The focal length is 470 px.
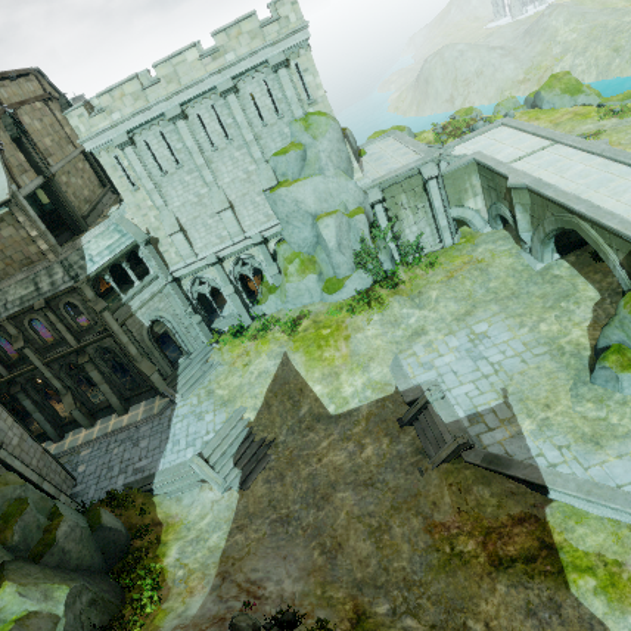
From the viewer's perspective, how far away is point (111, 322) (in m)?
27.1

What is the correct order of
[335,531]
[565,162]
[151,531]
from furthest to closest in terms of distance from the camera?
[565,162] > [151,531] > [335,531]

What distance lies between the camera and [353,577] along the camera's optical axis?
18.7 meters

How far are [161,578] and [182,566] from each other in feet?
3.07

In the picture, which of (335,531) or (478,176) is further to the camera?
(478,176)

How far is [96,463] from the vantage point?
27463 millimetres

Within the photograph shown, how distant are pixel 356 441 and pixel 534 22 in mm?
79410

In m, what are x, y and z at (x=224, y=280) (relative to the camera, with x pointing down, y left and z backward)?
(-2.32, 6.13, -30.82)

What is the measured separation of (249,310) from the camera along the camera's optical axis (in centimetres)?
3251

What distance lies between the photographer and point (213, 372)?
3068 centimetres

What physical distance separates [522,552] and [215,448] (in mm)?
14740

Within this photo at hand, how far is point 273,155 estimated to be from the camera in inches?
1079

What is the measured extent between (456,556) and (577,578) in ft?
12.0

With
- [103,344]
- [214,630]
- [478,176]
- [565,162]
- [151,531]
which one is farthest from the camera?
[478,176]

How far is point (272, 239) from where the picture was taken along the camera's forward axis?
3017 centimetres

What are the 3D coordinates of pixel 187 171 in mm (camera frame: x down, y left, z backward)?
(-8609, 7716, -27468)

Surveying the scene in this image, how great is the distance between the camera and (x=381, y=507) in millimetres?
19990

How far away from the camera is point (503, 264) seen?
28.4 m

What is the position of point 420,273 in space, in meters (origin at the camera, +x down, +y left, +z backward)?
(-2.71, -6.55, -30.84)

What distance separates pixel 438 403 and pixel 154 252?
18.8m

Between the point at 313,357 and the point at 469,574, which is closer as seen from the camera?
the point at 469,574

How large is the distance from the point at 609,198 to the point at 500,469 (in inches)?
488
